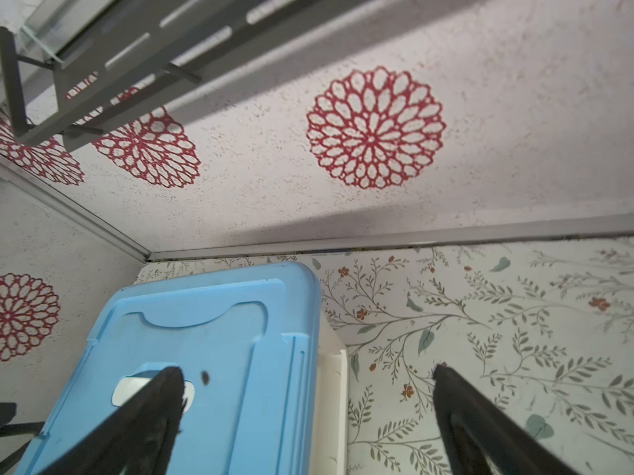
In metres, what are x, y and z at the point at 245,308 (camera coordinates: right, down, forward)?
(-0.071, 0.065, 0.262)

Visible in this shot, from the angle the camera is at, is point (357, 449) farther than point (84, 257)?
No

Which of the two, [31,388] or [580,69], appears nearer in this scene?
[580,69]

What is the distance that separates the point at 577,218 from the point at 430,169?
7.79 inches

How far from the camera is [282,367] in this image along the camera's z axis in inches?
8.41

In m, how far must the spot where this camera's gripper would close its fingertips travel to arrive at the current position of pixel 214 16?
0.193

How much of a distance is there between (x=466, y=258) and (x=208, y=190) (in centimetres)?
44.3

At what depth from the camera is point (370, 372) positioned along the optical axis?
1.158 feet

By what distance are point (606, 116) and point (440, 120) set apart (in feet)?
0.491

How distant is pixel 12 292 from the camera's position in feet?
1.836

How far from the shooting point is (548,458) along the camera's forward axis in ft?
0.200

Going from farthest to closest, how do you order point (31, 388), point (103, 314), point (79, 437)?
point (31, 388) → point (103, 314) → point (79, 437)

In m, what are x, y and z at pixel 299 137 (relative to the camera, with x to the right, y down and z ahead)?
(-0.025, -0.129, 0.360)

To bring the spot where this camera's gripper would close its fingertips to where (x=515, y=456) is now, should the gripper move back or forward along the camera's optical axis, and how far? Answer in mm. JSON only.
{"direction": "back", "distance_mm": 34}

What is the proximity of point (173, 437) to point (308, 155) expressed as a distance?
345 mm

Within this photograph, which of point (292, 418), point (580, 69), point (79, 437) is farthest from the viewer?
point (79, 437)

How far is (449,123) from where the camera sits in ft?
1.000

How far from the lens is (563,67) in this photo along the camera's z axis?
0.242 meters

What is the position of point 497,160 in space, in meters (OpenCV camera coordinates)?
(0.221, -0.089, 0.331)

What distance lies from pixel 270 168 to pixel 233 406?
1.010 feet

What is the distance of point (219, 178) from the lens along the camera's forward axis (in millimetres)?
461

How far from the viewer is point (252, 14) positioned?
173mm

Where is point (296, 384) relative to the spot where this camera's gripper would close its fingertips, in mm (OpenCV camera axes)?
(-11, 55, 106)

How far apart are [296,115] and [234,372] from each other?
279mm

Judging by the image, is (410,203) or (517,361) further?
(410,203)

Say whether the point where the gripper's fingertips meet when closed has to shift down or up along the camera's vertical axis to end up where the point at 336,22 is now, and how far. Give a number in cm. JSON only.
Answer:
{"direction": "up", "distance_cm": 23.8}

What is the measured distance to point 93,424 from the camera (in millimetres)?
269
